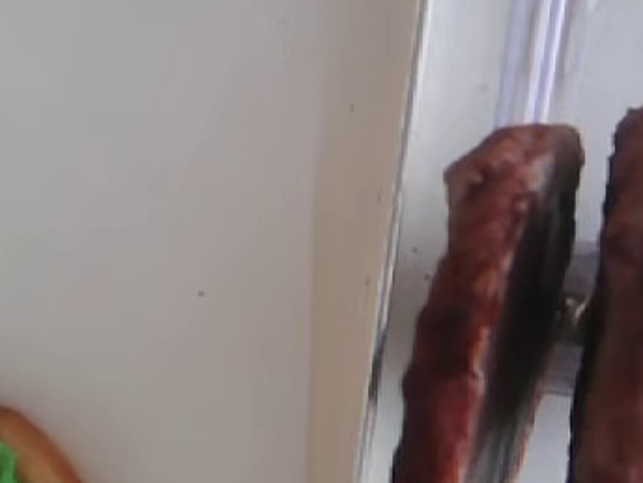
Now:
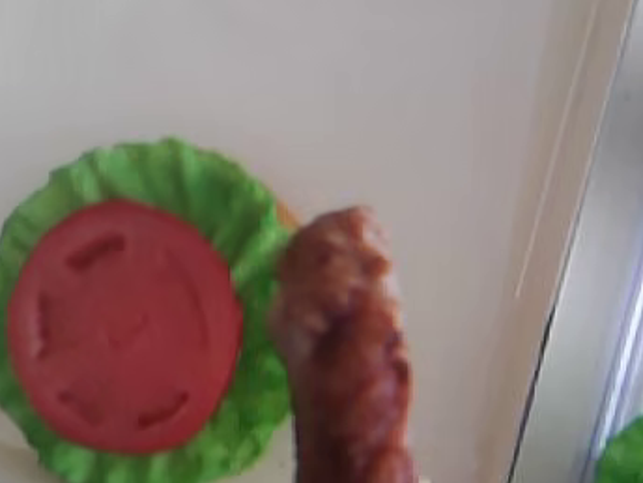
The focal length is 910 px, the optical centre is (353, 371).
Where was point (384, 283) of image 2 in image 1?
moved
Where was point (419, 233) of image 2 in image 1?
[202, 461]
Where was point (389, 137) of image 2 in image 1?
[153, 350]
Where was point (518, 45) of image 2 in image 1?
[287, 233]
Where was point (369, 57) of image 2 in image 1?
[116, 256]
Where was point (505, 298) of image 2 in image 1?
out of view
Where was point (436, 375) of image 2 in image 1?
out of view
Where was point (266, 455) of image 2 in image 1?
out of view
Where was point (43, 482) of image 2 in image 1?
out of view
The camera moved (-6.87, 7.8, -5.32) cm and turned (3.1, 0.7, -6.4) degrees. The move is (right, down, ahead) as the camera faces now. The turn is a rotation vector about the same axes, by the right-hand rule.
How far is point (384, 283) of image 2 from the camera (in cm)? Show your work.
Same point in image 1: it moved, so can't triangulate
Depth ≈ 9.9 cm
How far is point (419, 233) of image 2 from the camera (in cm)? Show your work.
Same point in image 1: (202, 461)
Lens distortion: small
With the camera's turn undone = (202, 461) rotated by (-3.1, -0.7, 6.4) degrees = (178, 493)
Shift in y = 493 − 233 = 260 px
Pixels from centre = 493 − 371 = 122 px
Depth = (focal length × move down − pixels from centre × move ahead) / shift = (910 × 7.8 − 122 × (-5.32)) / 260 = (7098 − (-649.04)) / 260 = 7747.04 / 260 = 29.8 cm
